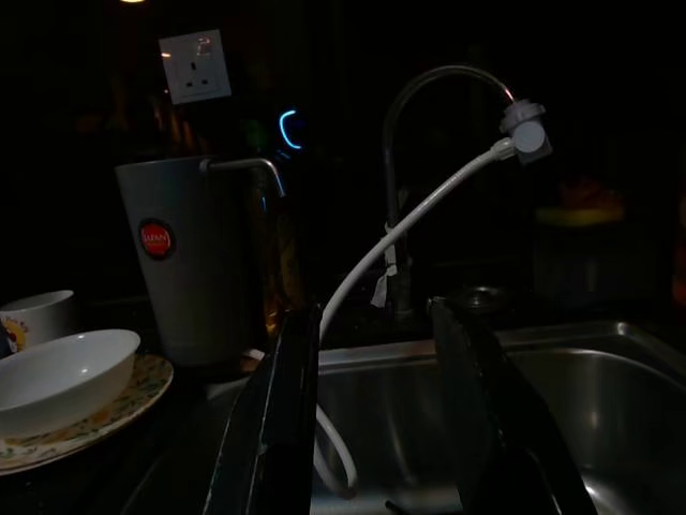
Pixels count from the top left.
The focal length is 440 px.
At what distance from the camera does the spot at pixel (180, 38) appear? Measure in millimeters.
555 mm from the camera.
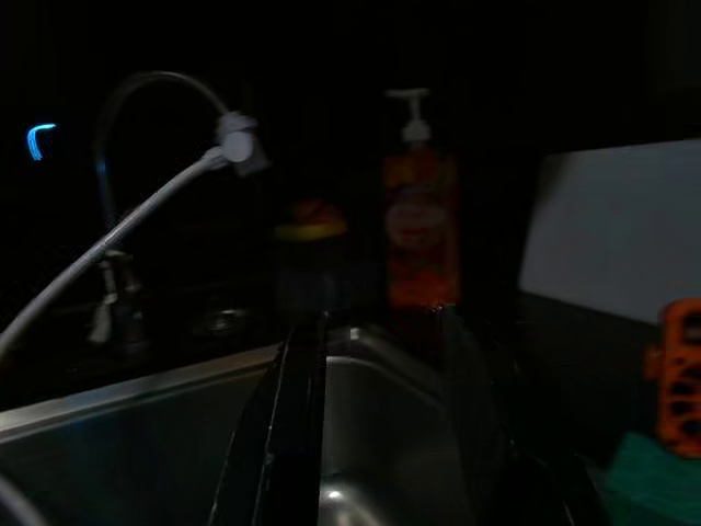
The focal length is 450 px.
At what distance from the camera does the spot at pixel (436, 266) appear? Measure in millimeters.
547 mm from the camera.
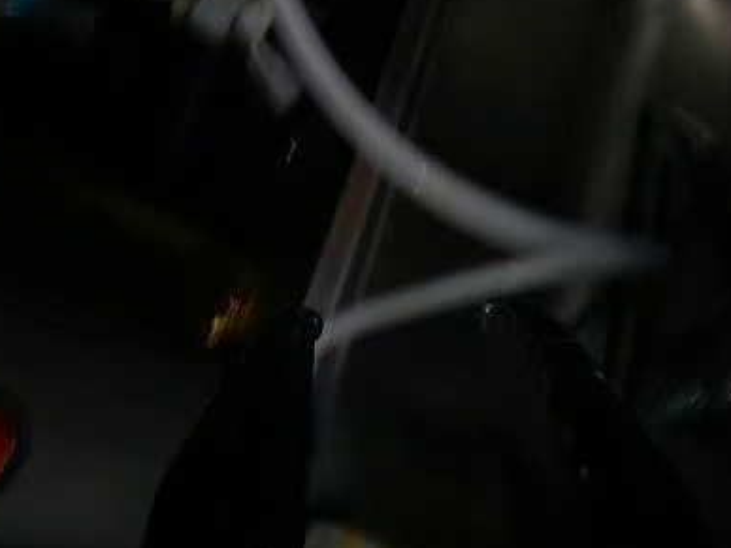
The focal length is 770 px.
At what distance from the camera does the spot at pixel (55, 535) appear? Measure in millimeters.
314 mm from the camera.
